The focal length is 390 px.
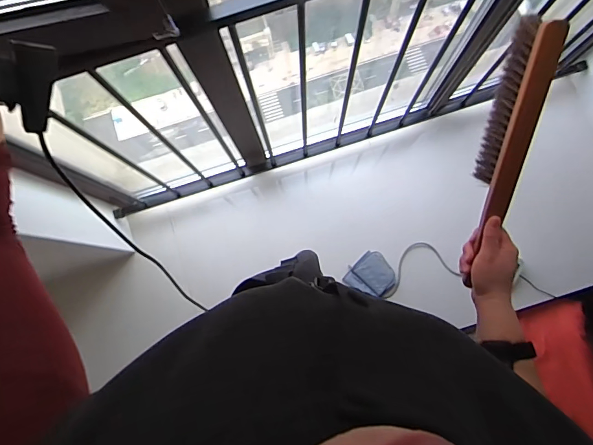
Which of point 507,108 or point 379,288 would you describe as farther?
point 379,288

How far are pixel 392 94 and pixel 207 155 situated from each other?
786 mm

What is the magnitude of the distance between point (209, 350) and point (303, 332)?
0.202 feet

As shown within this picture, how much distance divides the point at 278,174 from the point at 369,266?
0.60m

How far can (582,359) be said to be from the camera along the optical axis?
1552mm

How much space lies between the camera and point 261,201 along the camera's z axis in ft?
5.79

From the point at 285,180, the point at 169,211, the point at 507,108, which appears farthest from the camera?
the point at 285,180

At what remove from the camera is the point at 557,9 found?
117.7 centimetres

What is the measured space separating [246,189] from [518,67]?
1.33 meters

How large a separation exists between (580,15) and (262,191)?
50.78 inches

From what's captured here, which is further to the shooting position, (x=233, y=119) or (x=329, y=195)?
(x=329, y=195)

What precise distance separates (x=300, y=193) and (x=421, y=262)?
61.3 centimetres

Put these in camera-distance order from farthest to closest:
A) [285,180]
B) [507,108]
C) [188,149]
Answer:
[285,180], [188,149], [507,108]

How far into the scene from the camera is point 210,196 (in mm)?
1651

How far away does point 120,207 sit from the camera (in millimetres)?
1412

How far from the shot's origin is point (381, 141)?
1.76 meters

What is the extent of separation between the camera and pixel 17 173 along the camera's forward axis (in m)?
1.03

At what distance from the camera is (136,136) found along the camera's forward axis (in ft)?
4.15

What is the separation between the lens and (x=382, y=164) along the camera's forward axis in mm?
1736

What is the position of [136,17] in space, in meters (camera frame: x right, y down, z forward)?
(-0.216, -0.278, 0.531)

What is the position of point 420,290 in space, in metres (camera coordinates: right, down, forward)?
(0.481, 0.265, 1.522)

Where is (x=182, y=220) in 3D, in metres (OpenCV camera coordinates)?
(-0.460, -0.007, 1.579)
